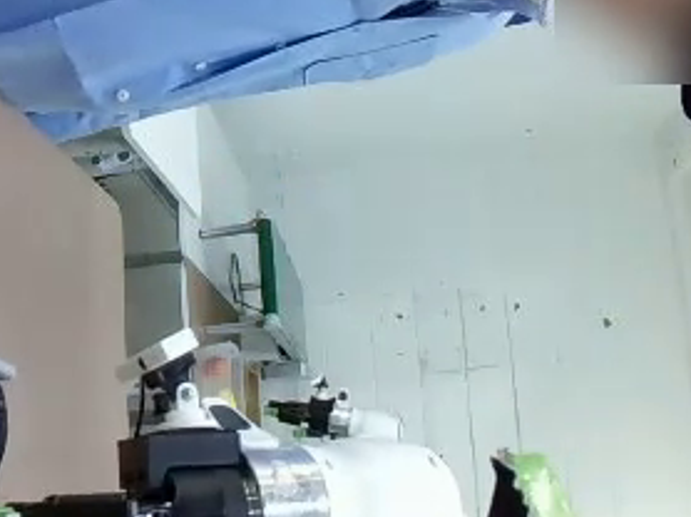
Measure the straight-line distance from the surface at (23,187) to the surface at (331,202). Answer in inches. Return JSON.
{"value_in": 114.1}
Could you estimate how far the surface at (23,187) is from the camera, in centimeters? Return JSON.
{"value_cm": 90.2}
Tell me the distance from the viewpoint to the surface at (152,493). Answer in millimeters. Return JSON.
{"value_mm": 516}
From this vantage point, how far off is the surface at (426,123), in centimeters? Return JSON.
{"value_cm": 372.2}
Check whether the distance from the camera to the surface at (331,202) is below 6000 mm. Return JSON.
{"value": true}
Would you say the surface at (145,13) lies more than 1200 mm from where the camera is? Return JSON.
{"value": false}
